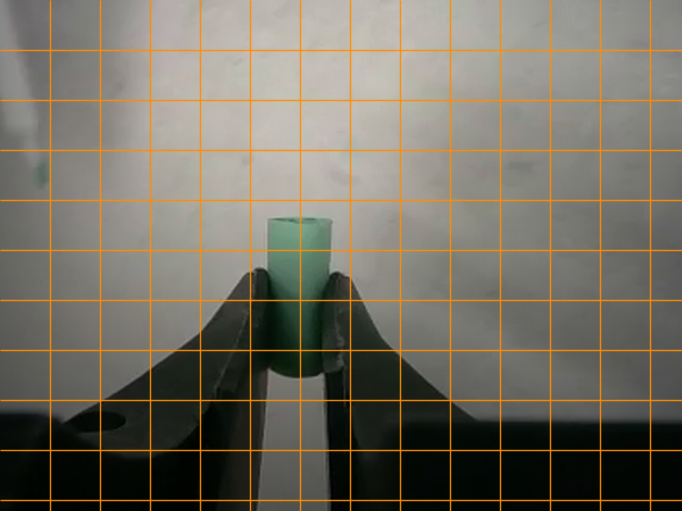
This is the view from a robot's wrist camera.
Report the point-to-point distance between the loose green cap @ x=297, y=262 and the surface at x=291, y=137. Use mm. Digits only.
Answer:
114
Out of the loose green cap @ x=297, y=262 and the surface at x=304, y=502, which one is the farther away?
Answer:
surface at x=304, y=502
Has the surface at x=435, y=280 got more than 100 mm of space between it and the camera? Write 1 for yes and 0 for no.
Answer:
1
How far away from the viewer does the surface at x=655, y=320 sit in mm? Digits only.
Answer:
198
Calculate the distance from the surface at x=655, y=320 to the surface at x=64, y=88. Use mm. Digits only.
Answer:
239
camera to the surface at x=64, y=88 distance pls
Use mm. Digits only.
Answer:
291
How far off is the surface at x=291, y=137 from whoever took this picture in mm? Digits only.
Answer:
244
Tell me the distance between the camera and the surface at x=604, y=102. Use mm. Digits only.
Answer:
197
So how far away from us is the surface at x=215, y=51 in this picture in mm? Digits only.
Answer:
254
